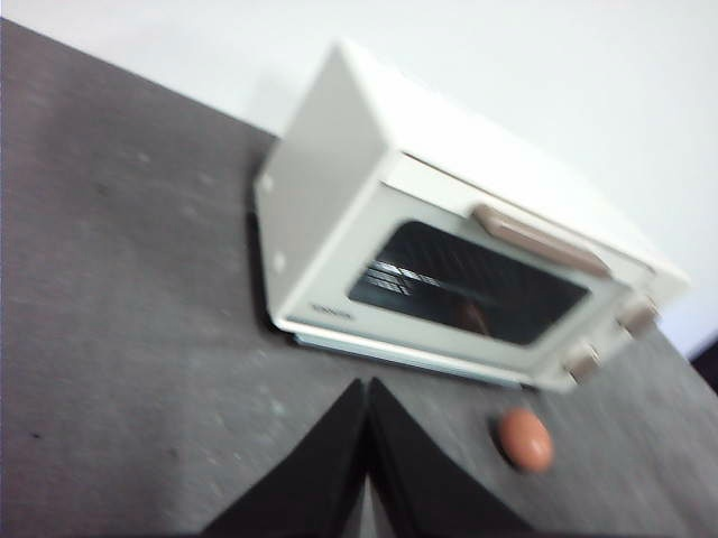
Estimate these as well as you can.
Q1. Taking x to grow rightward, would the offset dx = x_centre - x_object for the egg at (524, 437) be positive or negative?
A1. negative

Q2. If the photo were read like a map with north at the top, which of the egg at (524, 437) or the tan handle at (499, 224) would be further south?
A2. the egg

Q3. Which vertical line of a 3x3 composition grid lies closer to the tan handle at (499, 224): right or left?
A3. right

